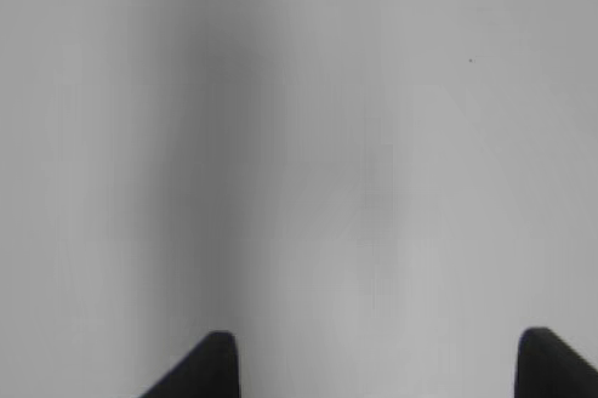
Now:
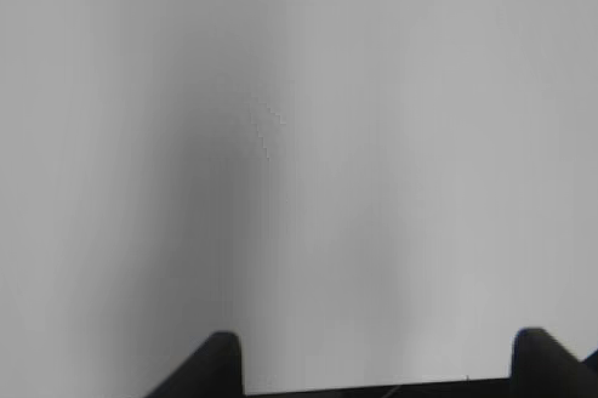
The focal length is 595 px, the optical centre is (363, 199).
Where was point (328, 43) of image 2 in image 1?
[368, 212]
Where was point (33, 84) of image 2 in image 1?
[127, 256]
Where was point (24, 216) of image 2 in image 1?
[129, 364]
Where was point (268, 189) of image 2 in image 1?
[322, 337]
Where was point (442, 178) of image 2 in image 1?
[464, 325]
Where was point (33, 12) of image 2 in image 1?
[122, 195]
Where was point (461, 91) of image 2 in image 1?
[480, 251]
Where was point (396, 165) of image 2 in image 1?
[426, 315]
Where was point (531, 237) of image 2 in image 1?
hidden
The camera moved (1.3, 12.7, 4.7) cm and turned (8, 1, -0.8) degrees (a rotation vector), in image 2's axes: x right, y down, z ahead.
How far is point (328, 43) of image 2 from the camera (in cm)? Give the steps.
Match in image 1: (368, 212)
Lens distortion: small
Corrected for the turn = (368, 212) rotated by (-8, -1, 0.8) degrees = (357, 296)
Parallax in y = 296 − 43 = 253 px
Pixels from centre = 296 − 199 = 97 px
Depth = (focal length × move down − pixels from centre × move ahead) ÷ parallax = (595 × 12.7 − 97 × 4.7) ÷ 253 = (7556.5 − 455.9) ÷ 253 = 7100.6 ÷ 253 = 28.1 cm
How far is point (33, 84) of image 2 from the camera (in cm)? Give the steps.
Match in image 1: (127, 256)
Lens distortion: small
Corrected for the turn = (127, 256) rotated by (-8, -1, 0.8) degrees = (108, 339)
Parallax in y = 339 − 84 = 255 px
Pixels from centre = 339 − 199 = 140 px
Depth = (focal length × move down − pixels from centre × move ahead) ÷ parallax = (595 × 12.7 − 140 × 4.7) ÷ 255 = (7556.5 − 658) ÷ 255 = 6898.5 ÷ 255 = 27.1 cm
